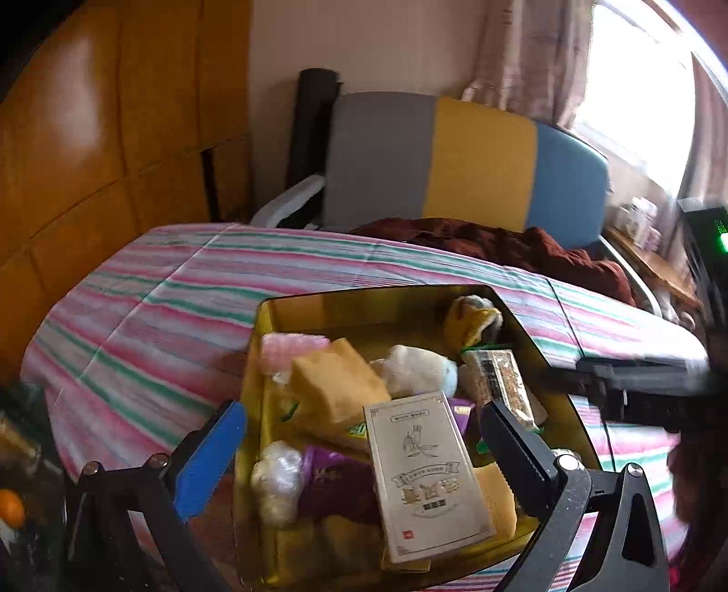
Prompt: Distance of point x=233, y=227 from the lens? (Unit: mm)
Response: 565

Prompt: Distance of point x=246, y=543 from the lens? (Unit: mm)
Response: 128

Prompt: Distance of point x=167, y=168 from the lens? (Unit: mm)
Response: 698

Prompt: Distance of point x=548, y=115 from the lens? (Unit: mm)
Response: 714

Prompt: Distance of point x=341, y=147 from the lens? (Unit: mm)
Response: 890

